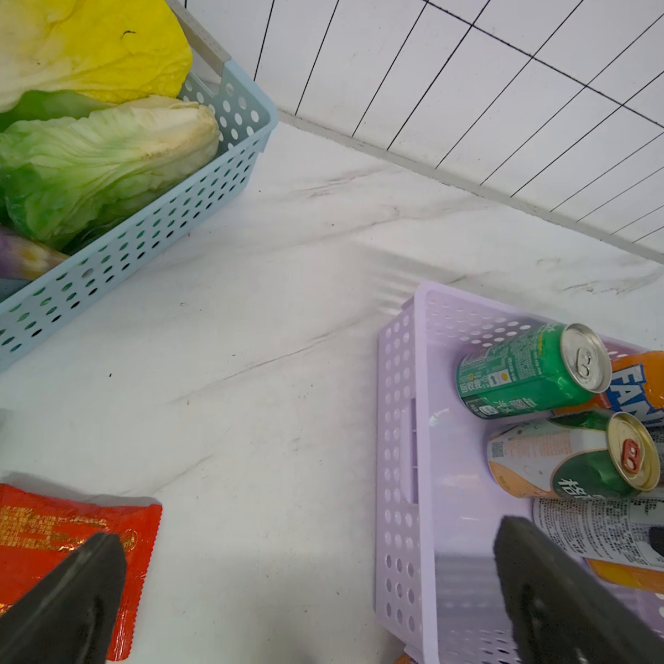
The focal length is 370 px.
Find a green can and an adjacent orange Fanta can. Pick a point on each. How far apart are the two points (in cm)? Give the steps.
Green can: at (544, 369), depth ~ 29.1 cm
Adjacent orange Fanta can: at (659, 383), depth ~ 32.1 cm
Gap in the image plane ~ 12.1 cm
Depth gap = 32.1 - 29.1 = 3.0 cm
Straight-line distance = sqrt(gap in the image plane**2 + depth gap**2) = sqrt(12.1**2 + 3.0**2) = 12.5 cm
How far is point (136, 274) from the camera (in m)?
0.310
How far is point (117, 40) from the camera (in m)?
0.265
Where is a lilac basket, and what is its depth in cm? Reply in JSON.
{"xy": [415, 446], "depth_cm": 26.4}
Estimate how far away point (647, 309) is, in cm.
54.1
